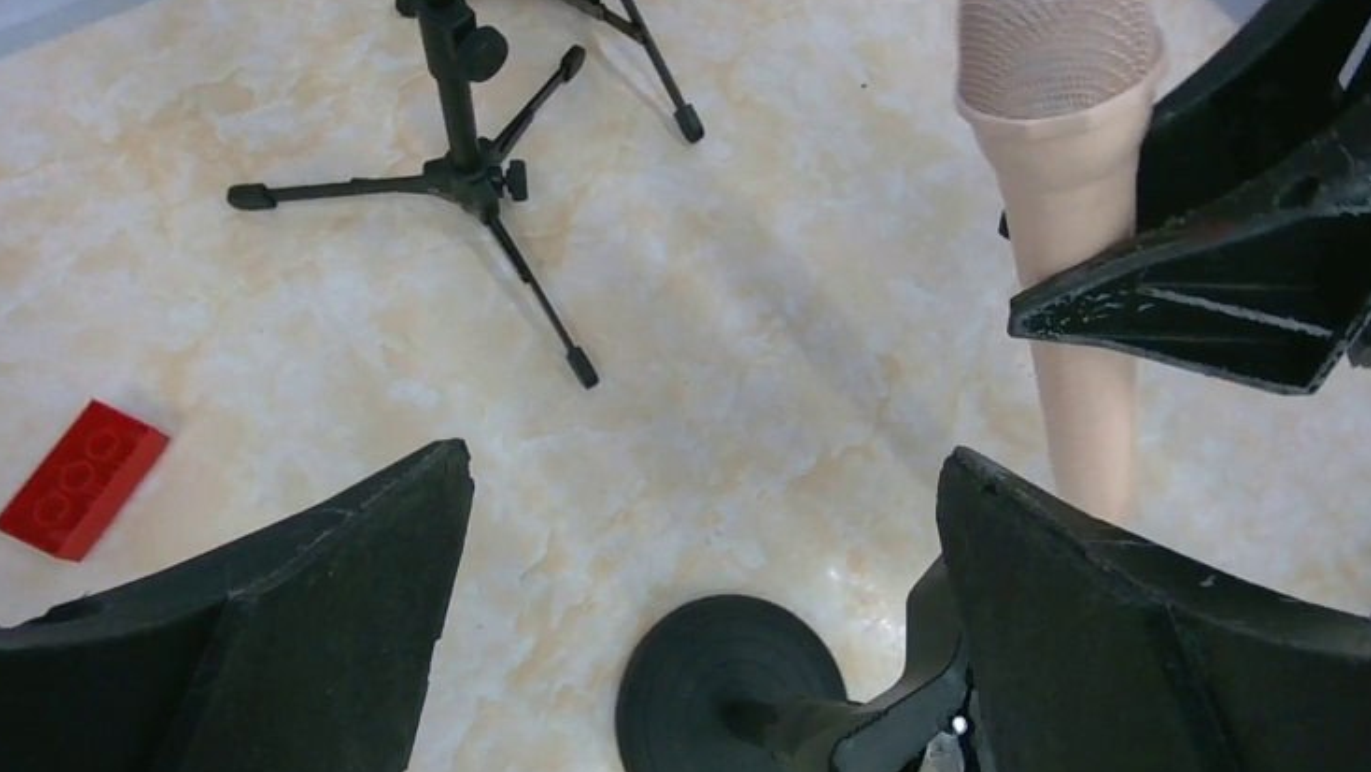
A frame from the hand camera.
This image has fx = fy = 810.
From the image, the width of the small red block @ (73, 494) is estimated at 37 millimetres.
